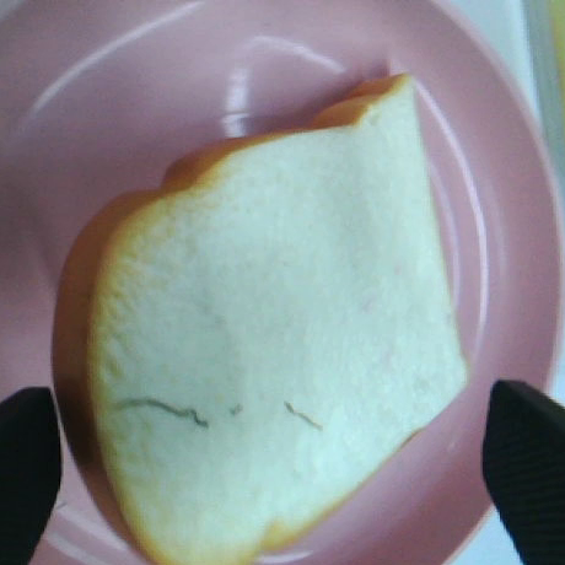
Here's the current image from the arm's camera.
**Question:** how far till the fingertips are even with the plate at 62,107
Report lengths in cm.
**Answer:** 6.1

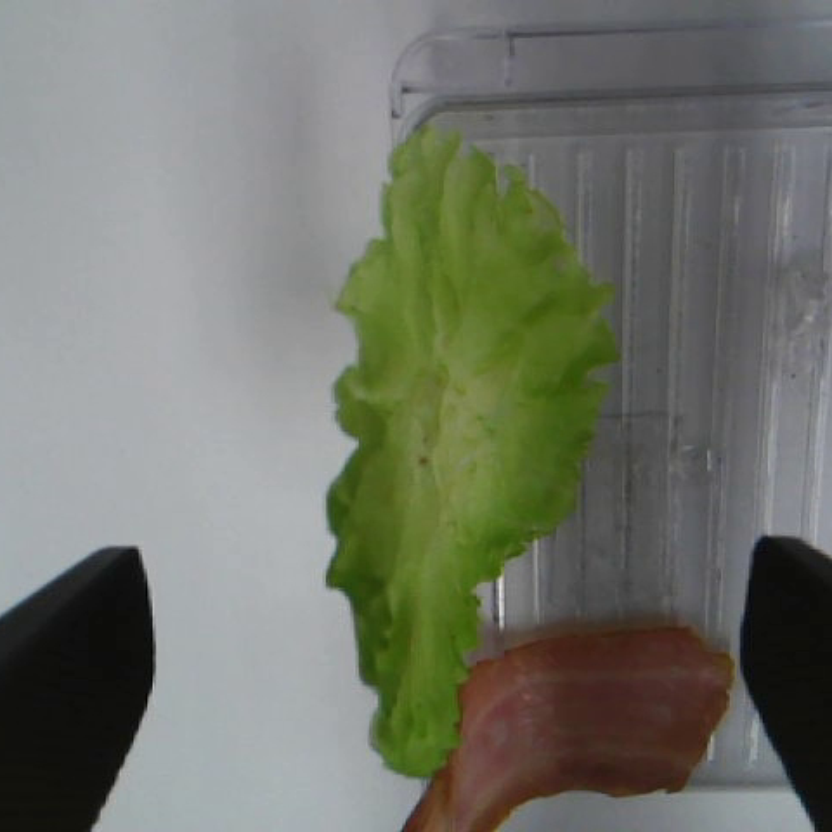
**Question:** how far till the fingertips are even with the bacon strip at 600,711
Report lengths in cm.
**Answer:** 7.5

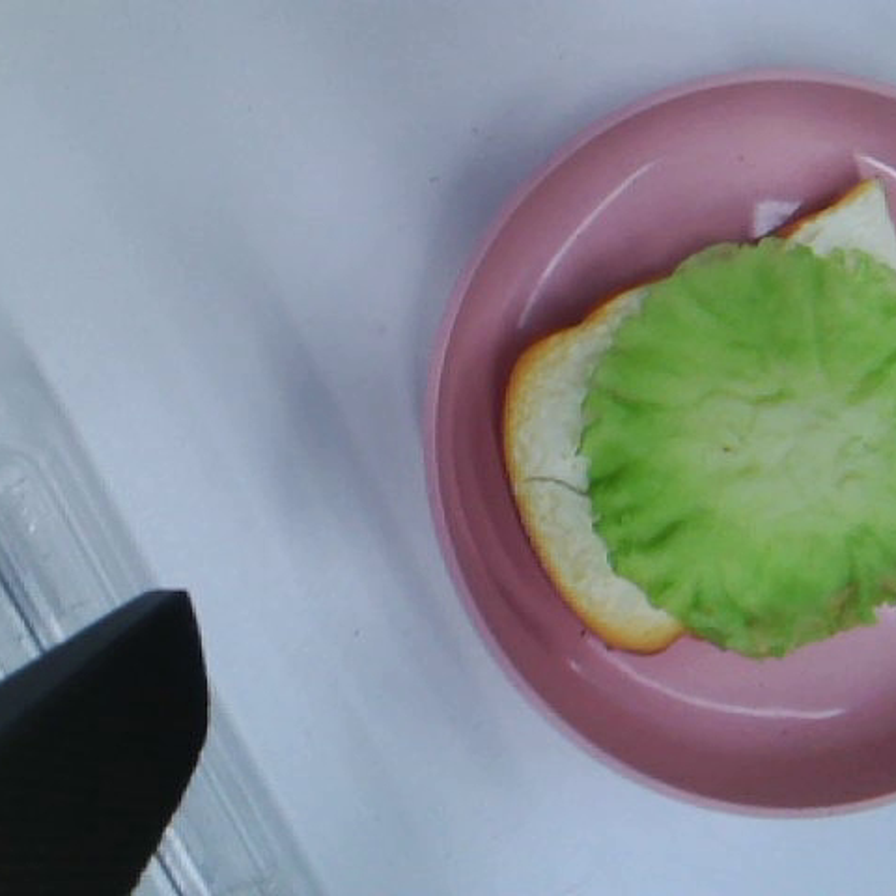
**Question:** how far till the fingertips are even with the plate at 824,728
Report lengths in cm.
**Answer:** 12.3

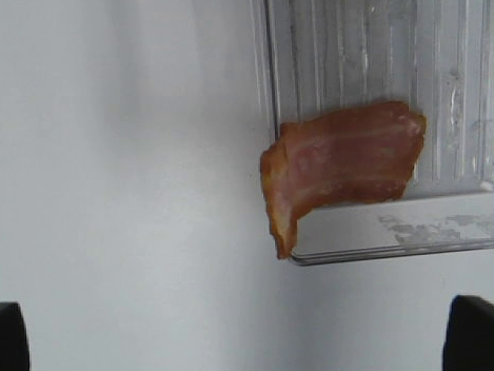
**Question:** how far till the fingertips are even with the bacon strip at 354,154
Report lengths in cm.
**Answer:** 13.9

